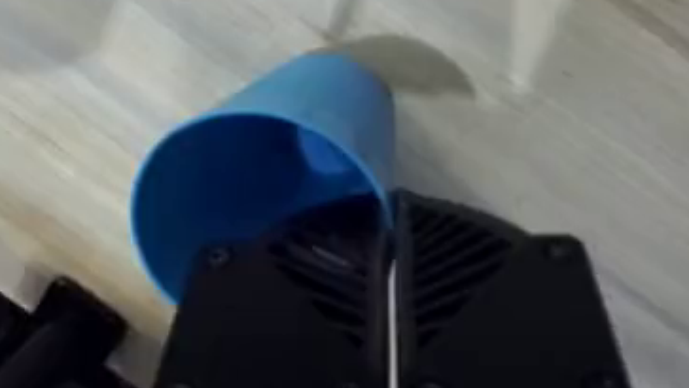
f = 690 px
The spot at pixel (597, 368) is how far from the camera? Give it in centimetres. 12.6 centimetres
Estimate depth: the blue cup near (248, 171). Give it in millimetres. 232 millimetres
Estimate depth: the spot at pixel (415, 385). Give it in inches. 5.0 inches
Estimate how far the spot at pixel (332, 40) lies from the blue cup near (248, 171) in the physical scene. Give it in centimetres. 7.5 centimetres
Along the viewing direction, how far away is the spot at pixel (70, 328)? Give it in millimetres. 363 millimetres
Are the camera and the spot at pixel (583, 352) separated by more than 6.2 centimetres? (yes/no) yes
